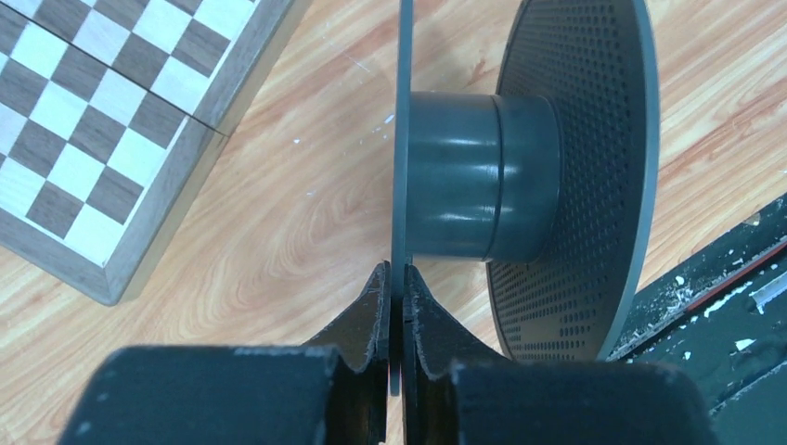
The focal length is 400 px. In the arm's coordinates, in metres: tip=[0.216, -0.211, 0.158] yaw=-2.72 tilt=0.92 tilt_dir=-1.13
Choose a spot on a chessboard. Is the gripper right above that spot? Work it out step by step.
Chessboard: pixel (132, 74)
Where the gripper would land: (402, 256)
Error right in the picture ≈ -0.184 m
Error up in the picture ≈ 0.122 m
Picture right, in the arm's axes = (cos(yaw), sin(yaw)) = (cos(-2.72), sin(-2.72)) = (-0.912, -0.409)
Picture up, in the arm's axes = (-sin(yaw), cos(yaw)) = (0.409, -0.912)
Move = error right × picture right + error up × picture up = -0.184 × (-0.912, -0.409) + 0.122 × (0.409, -0.912) = (0.218, -0.036) m
Target = tip + move = (0.216, -0.211) + (0.218, -0.036) = (0.434, -0.247) m
Distance to move = √(0.218² + (-0.036)²) = 0.221 m
Lined up (within 0.02 m)? 0.221 ≥ 0.02, so no
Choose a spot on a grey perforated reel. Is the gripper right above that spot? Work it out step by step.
Grey perforated reel: pixel (528, 159)
Where the gripper would land: (402, 256)
Error right in the picture ≈ 0.051 m
Error up in the picture ≈ 0.044 m
Picture right, in the arm's axes = (cos(yaw), sin(yaw)) = (cos(-2.72), sin(-2.72)) = (-0.912, -0.409)
Picture up, in the arm's axes = (-sin(yaw), cos(yaw)) = (0.409, -0.912)
Move = error right × picture right + error up × picture up = 0.051 × (-0.912, -0.409) + 0.044 × (0.409, -0.912) = (-0.029, -0.061) m
Target = tip + move = (0.216, -0.211) + (-0.029, -0.061) = (0.187, -0.272) m
Distance to move = √((-0.029)² + (-0.061)²) = 0.068 m
Lined up (within 0.02 m)? 0.068 ≥ 0.02, so no
